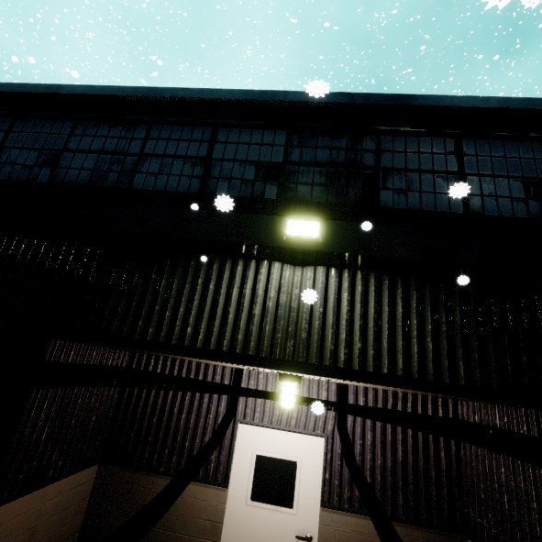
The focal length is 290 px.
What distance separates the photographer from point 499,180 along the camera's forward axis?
172 inches

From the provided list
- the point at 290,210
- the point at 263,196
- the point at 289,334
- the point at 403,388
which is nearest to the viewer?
the point at 403,388

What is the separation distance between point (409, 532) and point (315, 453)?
5.59 feet

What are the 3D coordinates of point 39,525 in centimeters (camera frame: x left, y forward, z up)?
(314, 386, -345)

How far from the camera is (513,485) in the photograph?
3.65 meters

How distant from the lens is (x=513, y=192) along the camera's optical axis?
427 cm

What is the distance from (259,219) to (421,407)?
4.19 metres

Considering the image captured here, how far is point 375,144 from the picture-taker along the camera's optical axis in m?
4.72

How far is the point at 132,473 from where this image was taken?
4.92 m

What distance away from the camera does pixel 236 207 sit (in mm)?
4304

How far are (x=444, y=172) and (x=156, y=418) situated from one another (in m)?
6.26

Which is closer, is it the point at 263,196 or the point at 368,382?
the point at 368,382

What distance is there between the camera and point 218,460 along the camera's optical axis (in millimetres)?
4918

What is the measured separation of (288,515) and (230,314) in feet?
11.7

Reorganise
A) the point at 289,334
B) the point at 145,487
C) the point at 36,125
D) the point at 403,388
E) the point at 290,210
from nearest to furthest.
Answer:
the point at 403,388, the point at 289,334, the point at 290,210, the point at 145,487, the point at 36,125

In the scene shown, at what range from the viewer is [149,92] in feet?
16.6

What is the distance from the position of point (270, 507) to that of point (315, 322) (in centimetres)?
337

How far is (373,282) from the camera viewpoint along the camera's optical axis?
3784mm

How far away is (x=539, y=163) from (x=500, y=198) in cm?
88

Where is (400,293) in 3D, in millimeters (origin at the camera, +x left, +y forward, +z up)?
(-1619, 3714, -290)

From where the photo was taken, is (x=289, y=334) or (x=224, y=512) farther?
(x=224, y=512)

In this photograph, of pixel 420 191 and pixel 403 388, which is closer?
pixel 403 388

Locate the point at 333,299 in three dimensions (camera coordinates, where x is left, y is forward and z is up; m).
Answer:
(-0.79, 3.74, -0.36)
